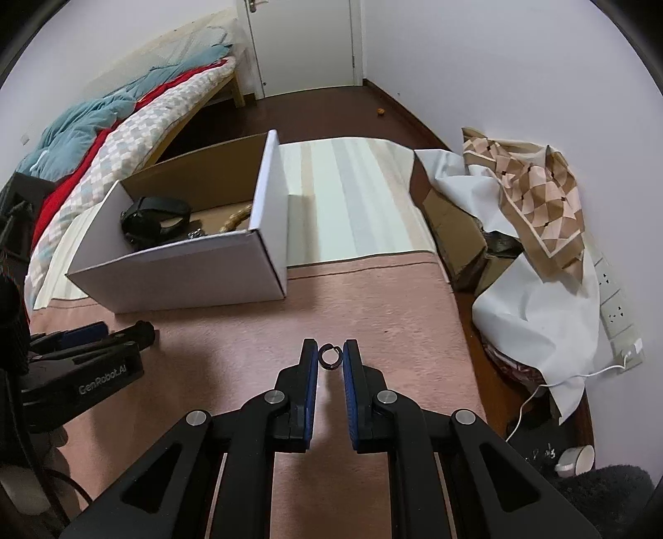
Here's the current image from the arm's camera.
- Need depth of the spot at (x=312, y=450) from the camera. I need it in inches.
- The depth is 5 in.
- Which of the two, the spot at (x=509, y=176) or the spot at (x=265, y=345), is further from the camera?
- The farther one is the spot at (x=509, y=176).
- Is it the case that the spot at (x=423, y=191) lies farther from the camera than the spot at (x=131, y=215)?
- yes
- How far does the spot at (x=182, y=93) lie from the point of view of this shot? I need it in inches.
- It's about 27 in away.
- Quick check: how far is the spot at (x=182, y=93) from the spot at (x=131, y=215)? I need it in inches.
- About 38 in apart.
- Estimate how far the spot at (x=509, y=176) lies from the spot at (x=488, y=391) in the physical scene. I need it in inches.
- That's roughly 22 in.
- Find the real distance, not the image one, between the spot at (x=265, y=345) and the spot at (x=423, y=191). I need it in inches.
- That's roughly 36 in.
